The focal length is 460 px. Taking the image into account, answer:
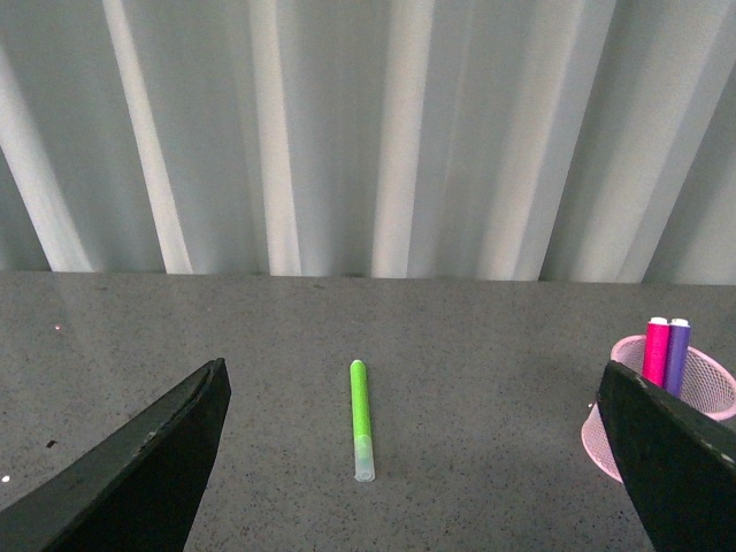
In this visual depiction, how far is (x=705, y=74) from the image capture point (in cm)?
50.9

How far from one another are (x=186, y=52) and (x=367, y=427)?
456 millimetres

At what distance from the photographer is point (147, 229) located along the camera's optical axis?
66.0 centimetres

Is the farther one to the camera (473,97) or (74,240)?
(74,240)

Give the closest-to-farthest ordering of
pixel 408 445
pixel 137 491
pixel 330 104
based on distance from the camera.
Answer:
1. pixel 137 491
2. pixel 408 445
3. pixel 330 104

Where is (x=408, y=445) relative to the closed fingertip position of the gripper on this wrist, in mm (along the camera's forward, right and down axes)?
(316, 29, 127)

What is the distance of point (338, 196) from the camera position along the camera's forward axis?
629mm

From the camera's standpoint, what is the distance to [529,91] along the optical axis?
21.10 inches

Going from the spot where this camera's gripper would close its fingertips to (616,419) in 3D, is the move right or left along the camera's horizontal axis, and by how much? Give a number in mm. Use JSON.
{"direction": "right", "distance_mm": 42}

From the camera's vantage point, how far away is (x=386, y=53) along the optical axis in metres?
0.515

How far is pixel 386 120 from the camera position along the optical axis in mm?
546

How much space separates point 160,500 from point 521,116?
1.904 feet

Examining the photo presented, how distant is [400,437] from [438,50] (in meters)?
0.406

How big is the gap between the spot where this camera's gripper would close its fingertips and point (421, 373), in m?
0.407

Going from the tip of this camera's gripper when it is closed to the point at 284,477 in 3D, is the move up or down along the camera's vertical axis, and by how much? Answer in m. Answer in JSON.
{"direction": "down", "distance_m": 0.142}

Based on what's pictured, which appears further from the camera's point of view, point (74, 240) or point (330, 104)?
point (74, 240)

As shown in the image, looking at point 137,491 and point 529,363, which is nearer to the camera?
point 137,491

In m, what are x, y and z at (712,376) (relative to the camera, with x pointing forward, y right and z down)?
(0.376, 0.285, 0.078)

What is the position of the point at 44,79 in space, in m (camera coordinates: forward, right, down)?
(0.527, -0.375, -0.235)

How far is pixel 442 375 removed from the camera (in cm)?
49.7

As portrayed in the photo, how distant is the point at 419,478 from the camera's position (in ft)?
1.272

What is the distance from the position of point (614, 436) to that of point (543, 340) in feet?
1.607

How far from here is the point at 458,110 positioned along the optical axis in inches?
22.25

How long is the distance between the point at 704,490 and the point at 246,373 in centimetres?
46.0

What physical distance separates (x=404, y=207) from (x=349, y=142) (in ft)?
0.364

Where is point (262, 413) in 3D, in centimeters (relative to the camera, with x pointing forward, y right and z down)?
(44.3, -10.1, 12.6)

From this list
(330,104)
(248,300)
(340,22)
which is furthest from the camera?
(248,300)
